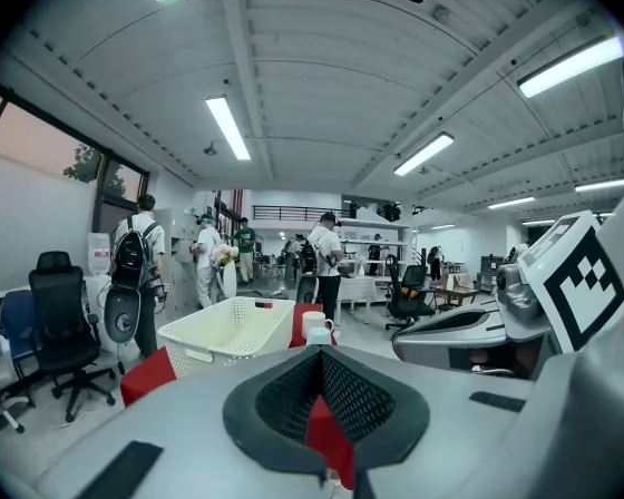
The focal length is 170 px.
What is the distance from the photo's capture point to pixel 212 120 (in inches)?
73.07

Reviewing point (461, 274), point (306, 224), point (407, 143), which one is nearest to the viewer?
point (407, 143)

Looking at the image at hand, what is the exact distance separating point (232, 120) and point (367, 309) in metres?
3.091

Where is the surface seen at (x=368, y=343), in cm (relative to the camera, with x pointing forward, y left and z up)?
(190.4, -72.3, -120.5)

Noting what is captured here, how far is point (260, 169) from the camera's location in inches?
134.48

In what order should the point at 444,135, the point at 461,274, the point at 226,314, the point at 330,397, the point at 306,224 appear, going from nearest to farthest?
the point at 330,397, the point at 226,314, the point at 444,135, the point at 461,274, the point at 306,224

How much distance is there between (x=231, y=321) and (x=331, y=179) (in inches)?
153.17

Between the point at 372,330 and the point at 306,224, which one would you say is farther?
the point at 306,224

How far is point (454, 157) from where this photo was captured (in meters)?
2.243

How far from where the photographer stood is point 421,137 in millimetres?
1915

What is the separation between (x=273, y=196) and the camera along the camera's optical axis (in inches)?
203.44

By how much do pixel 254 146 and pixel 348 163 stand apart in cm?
173.9

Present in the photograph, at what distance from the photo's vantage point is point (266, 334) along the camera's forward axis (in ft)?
1.882

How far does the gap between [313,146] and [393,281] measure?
96.42 inches

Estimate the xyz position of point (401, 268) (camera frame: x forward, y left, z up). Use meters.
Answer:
(3.966, -2.288, -0.473)

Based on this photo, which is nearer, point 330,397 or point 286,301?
point 330,397

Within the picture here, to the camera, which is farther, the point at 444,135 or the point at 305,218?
the point at 305,218

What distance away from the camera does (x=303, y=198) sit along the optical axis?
531.4cm

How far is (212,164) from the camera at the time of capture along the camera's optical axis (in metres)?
3.012

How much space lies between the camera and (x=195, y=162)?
282.0 cm

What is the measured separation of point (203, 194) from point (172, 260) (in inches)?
94.19

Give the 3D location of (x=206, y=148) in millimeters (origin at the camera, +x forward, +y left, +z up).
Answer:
(1932, 1420, 1390)

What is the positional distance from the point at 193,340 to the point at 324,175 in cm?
387.0
